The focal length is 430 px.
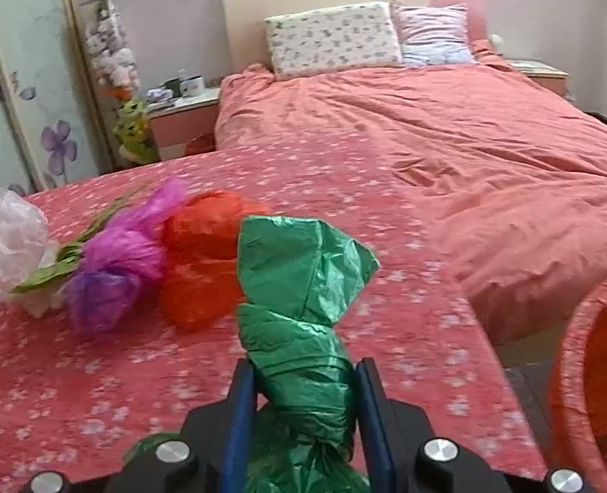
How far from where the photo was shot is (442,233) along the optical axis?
0.754 m

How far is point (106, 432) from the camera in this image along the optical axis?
208mm

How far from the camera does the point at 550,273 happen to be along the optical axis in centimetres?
64.0

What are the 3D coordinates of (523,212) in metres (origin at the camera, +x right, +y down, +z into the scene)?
(0.445, -0.074, 0.778)

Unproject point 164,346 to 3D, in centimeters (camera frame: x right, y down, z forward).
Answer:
(-9.2, 6.5, 26.2)

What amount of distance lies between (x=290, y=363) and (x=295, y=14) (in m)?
2.306

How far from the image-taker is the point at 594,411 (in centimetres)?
33.8

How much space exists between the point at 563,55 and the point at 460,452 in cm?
321.1

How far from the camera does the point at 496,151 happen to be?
1.096m

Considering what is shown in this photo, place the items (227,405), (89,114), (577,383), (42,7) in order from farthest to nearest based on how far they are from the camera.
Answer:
(89,114) > (42,7) > (577,383) > (227,405)

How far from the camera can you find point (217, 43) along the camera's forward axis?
7.320 ft

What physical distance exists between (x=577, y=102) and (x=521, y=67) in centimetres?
88.0

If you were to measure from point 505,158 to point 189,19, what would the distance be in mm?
1932

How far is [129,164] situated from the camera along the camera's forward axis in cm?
244.5

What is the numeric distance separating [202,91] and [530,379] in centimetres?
215.4

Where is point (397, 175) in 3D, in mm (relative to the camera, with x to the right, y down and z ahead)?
(230, -174, 1011)

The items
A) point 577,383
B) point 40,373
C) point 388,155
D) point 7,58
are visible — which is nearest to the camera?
point 577,383

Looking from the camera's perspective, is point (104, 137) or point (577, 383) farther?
point (104, 137)

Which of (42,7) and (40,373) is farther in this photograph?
(42,7)

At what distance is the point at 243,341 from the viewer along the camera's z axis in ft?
0.391

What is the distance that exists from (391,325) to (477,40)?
250.7cm

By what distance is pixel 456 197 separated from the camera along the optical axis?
868 mm
